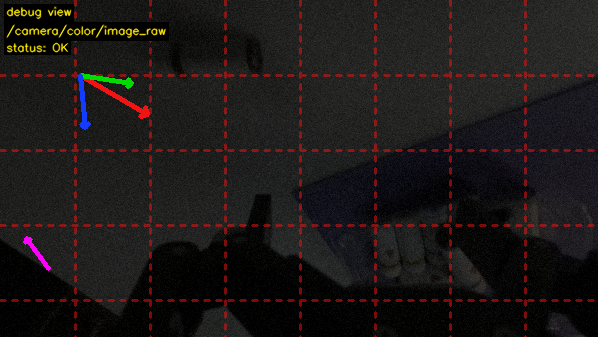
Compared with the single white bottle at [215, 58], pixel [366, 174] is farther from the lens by 2.5 inches.
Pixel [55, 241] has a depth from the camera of 17.5 inches.
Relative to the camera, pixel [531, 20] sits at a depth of 8.8 inches.
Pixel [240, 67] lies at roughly 9.8 inches from the camera.
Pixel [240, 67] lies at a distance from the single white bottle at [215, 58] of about 0.8 inches.
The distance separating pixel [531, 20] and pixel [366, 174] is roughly 6.4 inches.
